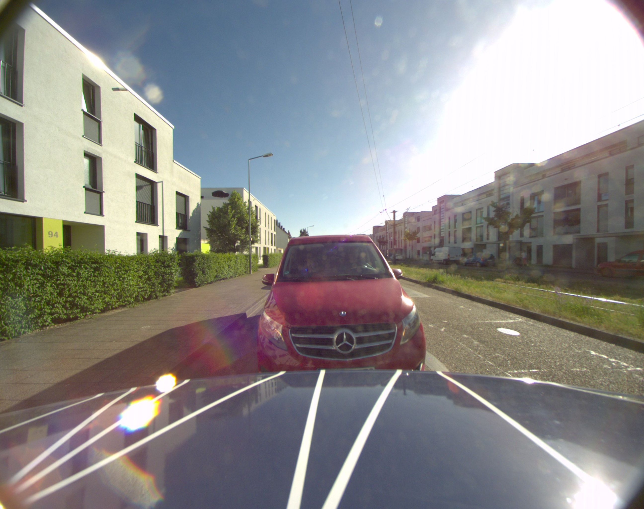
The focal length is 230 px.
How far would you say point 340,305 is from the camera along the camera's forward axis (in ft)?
8.20

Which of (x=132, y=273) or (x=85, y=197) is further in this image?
(x=85, y=197)

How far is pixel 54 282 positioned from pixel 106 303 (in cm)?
133

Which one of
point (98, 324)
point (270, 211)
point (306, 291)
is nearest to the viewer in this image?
point (306, 291)

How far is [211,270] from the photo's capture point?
10.6 m

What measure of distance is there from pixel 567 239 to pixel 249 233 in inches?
1227

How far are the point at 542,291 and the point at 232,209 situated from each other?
1828cm

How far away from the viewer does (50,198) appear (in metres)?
7.39

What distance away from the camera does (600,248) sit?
2055 centimetres

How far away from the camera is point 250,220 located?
18464mm

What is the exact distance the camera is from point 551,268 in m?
21.6

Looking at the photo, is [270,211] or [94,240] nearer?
[94,240]

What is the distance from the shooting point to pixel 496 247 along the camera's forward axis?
32406 millimetres

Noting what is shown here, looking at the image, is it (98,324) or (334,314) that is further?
(98,324)

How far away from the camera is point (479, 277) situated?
14184mm

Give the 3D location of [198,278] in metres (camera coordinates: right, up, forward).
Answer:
(-5.33, -0.92, 9.64)

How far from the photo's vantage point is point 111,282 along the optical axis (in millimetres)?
5590

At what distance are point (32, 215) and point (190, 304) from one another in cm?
543

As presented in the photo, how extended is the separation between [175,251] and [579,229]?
3520 cm

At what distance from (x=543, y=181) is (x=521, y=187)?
8.85 ft

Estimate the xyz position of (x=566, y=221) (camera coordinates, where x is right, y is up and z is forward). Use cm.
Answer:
(2632, 387, 2443)

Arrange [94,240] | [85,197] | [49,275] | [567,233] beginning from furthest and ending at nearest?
[567,233] → [94,240] → [85,197] → [49,275]

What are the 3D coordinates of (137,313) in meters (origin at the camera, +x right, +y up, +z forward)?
(-5.00, -1.50, 6.08)
